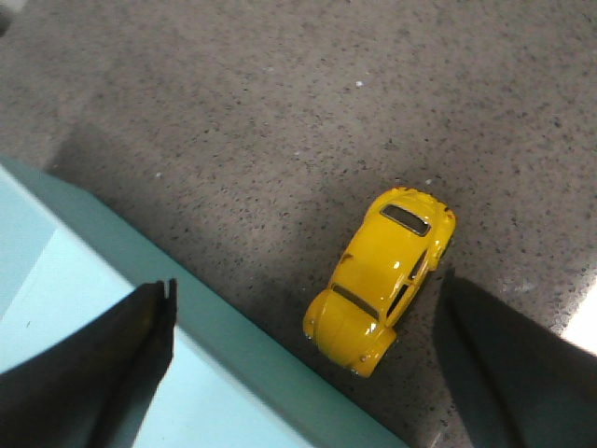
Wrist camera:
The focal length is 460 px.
In camera coordinates, the surface at (564, 278) has a depth of 0.237 m.
From the viewpoint of this photo, the surface at (56, 26) is 0.434 m away.
The distance separating the surface at (532, 51) and the surface at (483, 217) is roughly 0.102 m.
Of the surface at (237, 232) and the surface at (532, 51), the lower depth value goes to the surface at (532, 51).
